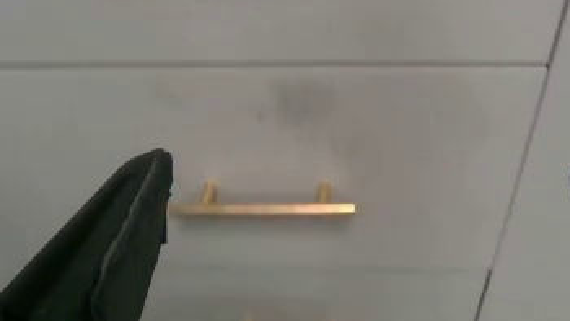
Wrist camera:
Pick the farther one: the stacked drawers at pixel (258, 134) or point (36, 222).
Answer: Point (36, 222)
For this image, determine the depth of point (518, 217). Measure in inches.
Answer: 18 in
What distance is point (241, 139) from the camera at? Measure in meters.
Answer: 0.42 m
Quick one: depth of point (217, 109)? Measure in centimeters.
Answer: 40 cm
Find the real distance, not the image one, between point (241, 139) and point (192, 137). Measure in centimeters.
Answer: 4 cm
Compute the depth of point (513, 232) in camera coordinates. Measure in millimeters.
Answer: 482 mm
